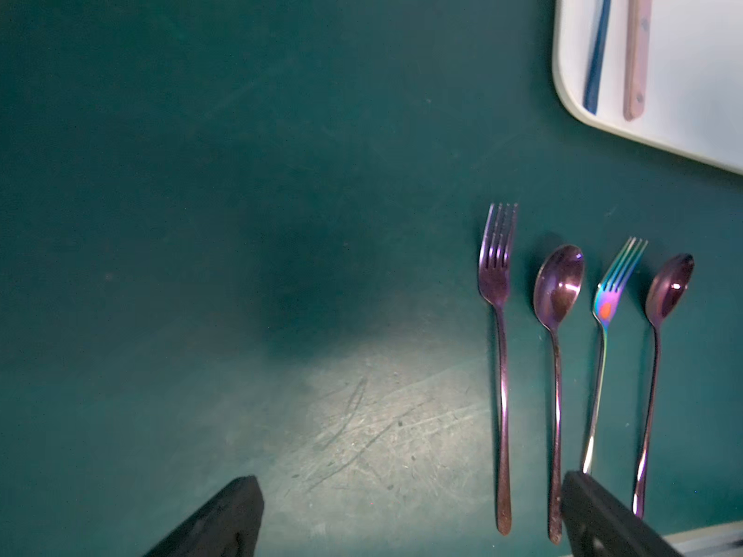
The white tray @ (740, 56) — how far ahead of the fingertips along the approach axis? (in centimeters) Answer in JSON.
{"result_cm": 25.7}

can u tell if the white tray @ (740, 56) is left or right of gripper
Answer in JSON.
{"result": "right"}

